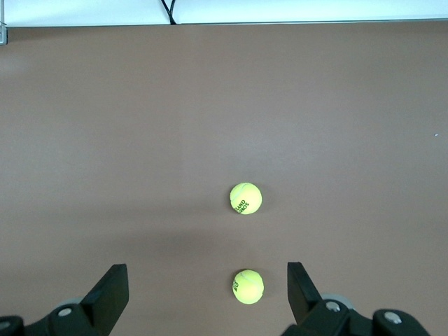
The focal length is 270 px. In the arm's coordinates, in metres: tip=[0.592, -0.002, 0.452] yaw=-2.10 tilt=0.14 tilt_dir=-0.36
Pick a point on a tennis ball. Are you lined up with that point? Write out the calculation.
Tennis ball: pixel (246, 199)
Where the gripper would land: (224, 200)
Error right in the picture ~ 0.047 m
Error up in the picture ~ 0.008 m
Picture right, in the arm's axes = (cos(yaw), sin(yaw)) = (cos(-2.10), sin(-2.10)) = (-0.505, -0.863)
Picture up, in the arm's axes = (-sin(yaw), cos(yaw)) = (0.863, -0.505)
Move = error right * picture right + error up * picture up = 0.047 * (-0.505, -0.863) + 0.008 * (0.863, -0.505) = (-0.017, -0.045) m
Goal = tip + move = (0.592, -0.002) + (-0.017, -0.045) = (0.575, -0.047) m
Distance to move = sqrt((-0.017)**2 + (-0.045)**2) = 0.048 m
Lined up (within 0.02 m)? 0.048 >= 0.02, so no
